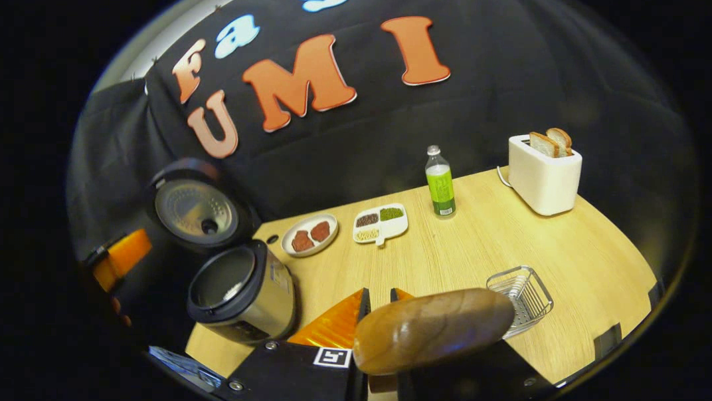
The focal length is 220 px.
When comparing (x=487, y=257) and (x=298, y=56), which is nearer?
(x=487, y=257)

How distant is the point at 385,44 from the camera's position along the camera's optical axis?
0.501 meters

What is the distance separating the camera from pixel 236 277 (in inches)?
14.99

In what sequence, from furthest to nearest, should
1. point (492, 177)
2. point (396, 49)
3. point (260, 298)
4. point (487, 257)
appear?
point (492, 177) → point (396, 49) → point (487, 257) → point (260, 298)

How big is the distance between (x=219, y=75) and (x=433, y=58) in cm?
78.4

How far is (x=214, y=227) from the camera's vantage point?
40.9cm

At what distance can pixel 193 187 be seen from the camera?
0.319m

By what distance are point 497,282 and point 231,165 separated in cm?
98.9

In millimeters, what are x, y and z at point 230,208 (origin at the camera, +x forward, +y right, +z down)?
(384, -258, 20)

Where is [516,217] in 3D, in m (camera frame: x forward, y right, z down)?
(0.414, 0.392, 0.051)

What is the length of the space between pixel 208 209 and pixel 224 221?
1.93 inches

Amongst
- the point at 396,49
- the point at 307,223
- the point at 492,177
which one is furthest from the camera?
the point at 307,223

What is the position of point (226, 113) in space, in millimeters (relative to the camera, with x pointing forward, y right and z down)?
(657, -518, -378)

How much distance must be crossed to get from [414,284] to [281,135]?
67.8 cm

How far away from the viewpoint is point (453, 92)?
561mm

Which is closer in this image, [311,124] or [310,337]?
[310,337]

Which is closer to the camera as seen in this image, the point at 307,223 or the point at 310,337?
the point at 310,337

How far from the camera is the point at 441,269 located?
391mm

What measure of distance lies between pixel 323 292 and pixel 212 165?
0.385 m

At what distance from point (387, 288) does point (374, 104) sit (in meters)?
0.598

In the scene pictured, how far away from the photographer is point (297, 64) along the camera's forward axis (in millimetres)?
555

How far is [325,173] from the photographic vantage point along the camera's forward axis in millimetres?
781

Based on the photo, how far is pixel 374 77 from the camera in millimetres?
572
